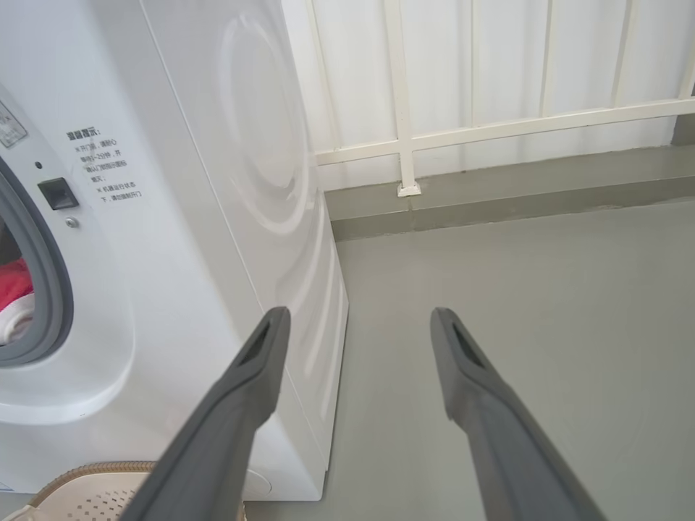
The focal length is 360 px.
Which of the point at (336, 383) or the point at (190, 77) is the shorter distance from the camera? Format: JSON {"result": "point at (190, 77)"}
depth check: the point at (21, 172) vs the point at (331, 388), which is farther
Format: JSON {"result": "point at (331, 388)"}
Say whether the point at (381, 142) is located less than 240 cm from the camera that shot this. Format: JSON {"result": true}
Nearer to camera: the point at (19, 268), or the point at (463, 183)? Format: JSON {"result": "point at (19, 268)"}
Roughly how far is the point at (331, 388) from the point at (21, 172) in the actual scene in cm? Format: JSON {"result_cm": 48.5}
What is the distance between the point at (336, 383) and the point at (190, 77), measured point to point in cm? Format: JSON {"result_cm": 51.4}
